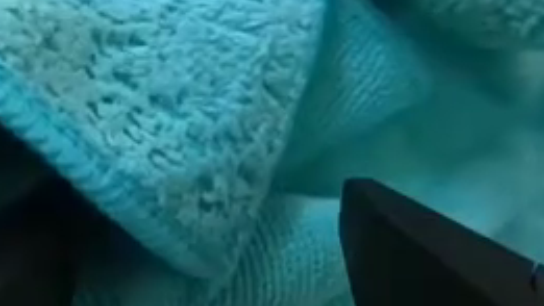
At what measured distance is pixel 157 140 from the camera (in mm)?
84

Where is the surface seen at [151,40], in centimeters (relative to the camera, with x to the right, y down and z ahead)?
(-1.6, -1.5, 8.7)

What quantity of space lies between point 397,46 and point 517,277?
7.0cm

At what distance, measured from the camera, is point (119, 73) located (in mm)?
83

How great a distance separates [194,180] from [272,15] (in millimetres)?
31

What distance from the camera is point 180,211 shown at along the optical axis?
0.086 m

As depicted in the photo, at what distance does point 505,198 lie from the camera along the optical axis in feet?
0.612

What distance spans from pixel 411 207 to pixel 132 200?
3.9 cm

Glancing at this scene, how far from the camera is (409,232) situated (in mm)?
88

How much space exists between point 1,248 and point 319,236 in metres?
0.076

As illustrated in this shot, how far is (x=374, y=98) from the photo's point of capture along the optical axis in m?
0.137

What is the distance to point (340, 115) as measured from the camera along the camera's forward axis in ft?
0.443

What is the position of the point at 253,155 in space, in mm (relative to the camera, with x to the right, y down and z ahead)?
(-3, 0, 97)

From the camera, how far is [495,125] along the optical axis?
185mm

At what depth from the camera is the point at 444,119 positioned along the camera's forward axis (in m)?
0.170

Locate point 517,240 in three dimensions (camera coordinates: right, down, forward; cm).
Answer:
(6.3, 2.2, 19.0)
